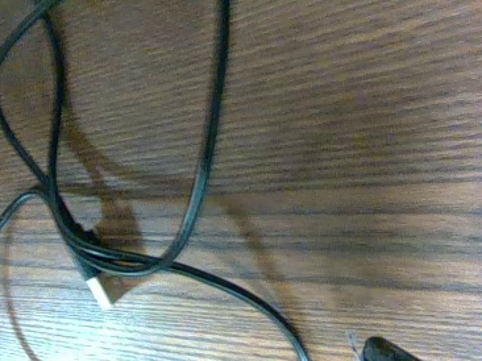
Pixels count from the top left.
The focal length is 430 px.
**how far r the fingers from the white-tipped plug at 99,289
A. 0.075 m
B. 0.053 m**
A

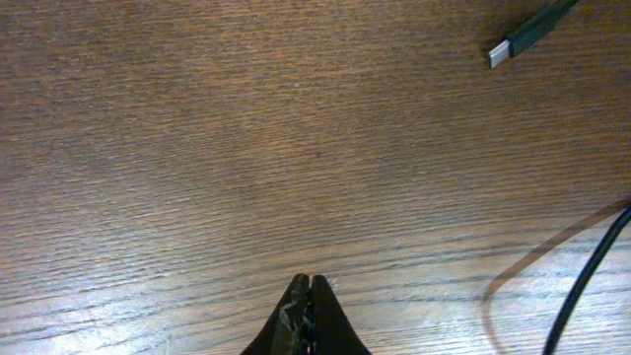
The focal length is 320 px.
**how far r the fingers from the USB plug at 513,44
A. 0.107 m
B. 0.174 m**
A

